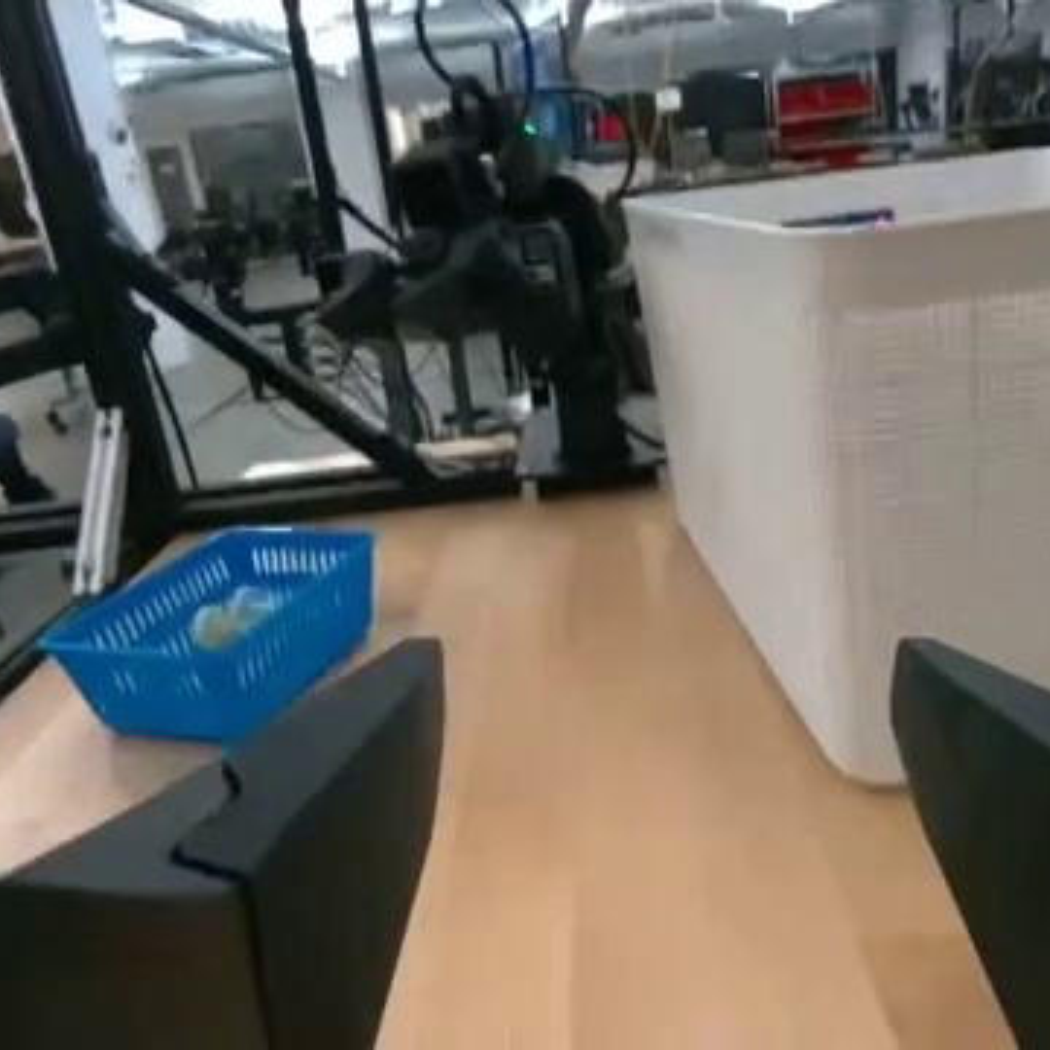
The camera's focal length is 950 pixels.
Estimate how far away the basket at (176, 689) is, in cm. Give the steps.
Actual size: about 16.2 cm
Edges: (96, 711), (372, 553)
Size in the image = sqrt((372 - 96)^2 + (711 - 553)^2) = 318 px
Distance = focal length * actual size / size in the image = 950 * 16.2 / 318 = 48.4 cm
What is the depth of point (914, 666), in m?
0.101
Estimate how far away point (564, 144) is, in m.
0.660
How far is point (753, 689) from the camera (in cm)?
45.8
